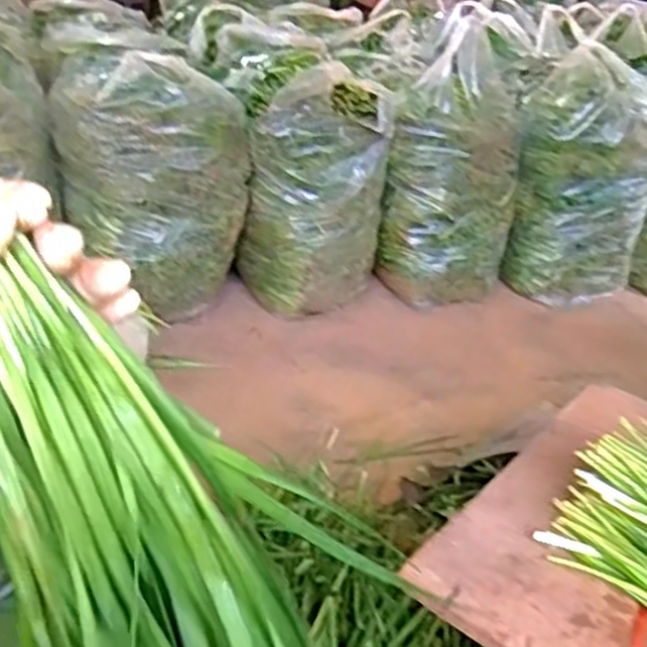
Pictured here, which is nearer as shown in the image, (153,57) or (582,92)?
(153,57)

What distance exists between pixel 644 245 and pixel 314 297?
85.1 cm

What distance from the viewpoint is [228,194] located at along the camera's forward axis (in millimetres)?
1504

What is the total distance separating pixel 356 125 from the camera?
1482 millimetres

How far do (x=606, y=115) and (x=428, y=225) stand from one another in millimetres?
443

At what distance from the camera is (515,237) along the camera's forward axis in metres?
1.770

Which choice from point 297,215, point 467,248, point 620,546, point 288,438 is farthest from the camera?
point 467,248

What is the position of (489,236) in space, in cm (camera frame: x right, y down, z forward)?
(37.1, -19.4, 170.7)

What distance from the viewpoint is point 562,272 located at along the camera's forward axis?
1784mm

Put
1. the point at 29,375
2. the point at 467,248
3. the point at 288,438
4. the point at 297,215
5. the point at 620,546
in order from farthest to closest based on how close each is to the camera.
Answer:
the point at 467,248 > the point at 297,215 > the point at 288,438 > the point at 620,546 > the point at 29,375

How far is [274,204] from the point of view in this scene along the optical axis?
1527 mm

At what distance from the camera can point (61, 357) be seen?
316 mm

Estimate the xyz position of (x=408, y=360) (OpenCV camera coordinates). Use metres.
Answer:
(0.173, 0.076, 1.564)

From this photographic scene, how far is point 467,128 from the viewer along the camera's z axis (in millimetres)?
1579

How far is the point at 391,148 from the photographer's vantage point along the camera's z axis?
5.234 ft

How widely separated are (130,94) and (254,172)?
0.927ft

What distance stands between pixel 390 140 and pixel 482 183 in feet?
0.758

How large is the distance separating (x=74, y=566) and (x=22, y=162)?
117.8 centimetres

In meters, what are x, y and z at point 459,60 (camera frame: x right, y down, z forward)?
(0.280, -0.541, 1.563)

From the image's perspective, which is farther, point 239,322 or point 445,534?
point 239,322

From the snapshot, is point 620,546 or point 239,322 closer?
point 620,546

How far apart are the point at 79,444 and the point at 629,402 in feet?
2.253

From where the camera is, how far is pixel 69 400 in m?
0.318
